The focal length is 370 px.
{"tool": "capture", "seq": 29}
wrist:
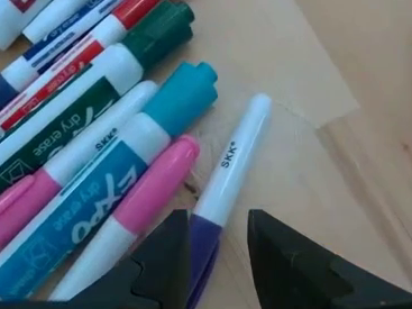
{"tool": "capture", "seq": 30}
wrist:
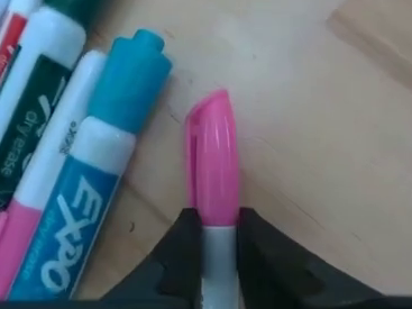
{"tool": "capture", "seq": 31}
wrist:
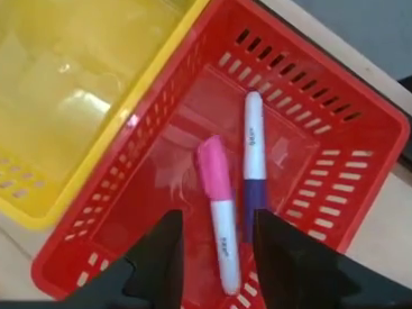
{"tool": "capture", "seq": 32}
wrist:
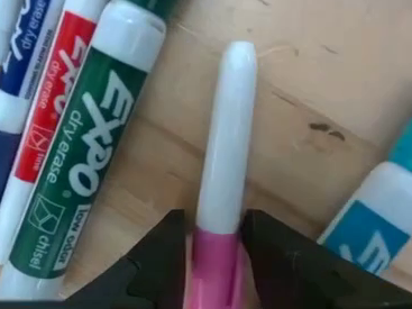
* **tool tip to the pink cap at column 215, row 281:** 1.8 cm.
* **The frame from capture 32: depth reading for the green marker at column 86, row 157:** 9.3 cm.
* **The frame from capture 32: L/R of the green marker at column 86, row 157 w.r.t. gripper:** Left.
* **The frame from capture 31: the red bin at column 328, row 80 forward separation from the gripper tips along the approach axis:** 8.3 cm.
